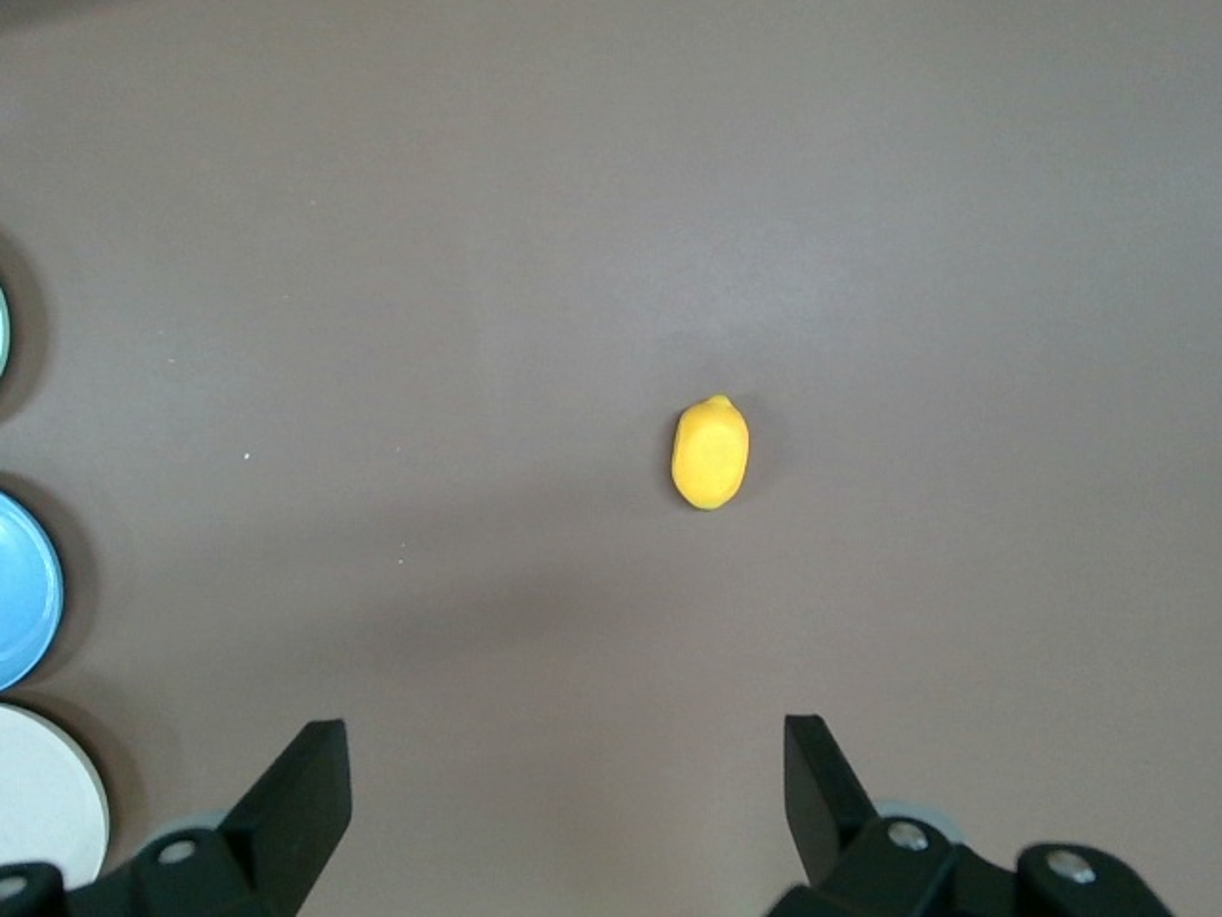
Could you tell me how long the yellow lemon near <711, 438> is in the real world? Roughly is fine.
Approx. 88 millimeters

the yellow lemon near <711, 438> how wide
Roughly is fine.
Approx. 56 millimeters

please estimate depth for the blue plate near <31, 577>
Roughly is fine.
Approx. 630 millimeters

